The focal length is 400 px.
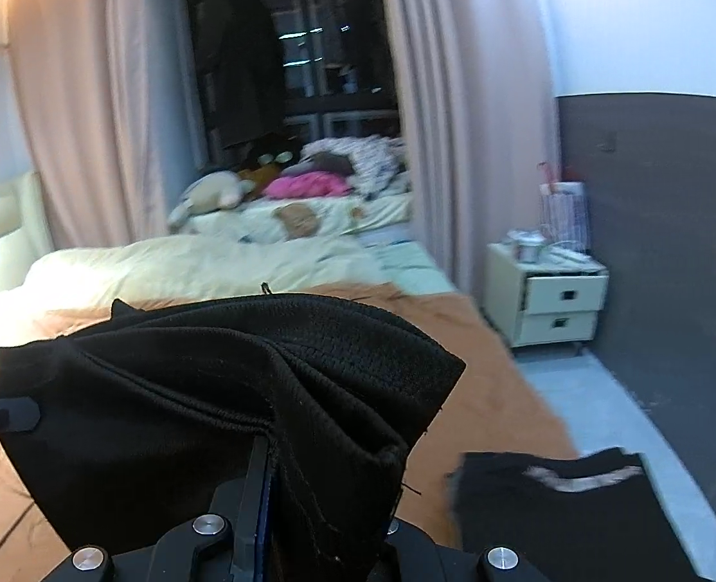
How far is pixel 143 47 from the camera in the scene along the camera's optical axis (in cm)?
141.6

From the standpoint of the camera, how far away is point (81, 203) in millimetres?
1685

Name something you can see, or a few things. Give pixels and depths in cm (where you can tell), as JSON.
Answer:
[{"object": "white nightstand", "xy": [551, 301], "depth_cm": 149.9}, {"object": "cream duvet", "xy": [184, 269], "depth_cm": 131.1}, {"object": "cloth", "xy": [197, 417]}]

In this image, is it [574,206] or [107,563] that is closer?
[107,563]

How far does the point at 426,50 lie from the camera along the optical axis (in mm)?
1489

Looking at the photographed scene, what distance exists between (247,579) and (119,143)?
1.953 meters

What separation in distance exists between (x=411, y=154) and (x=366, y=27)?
0.940 metres

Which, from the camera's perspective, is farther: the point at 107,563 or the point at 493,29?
the point at 493,29

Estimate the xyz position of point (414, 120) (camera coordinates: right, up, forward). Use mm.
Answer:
(254, 717, 1584)

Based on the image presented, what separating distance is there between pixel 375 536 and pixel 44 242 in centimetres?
232.4

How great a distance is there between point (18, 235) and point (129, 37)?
1116mm

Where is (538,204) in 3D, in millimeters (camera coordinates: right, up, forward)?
(838, 414, 1708)

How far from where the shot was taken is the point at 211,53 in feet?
5.808

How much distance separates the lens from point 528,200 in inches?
67.26

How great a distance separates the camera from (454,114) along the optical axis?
5.168 feet

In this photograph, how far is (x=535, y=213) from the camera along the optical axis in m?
1.715

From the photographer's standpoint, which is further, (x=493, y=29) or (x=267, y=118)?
(x=267, y=118)

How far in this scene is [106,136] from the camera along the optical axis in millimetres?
1566
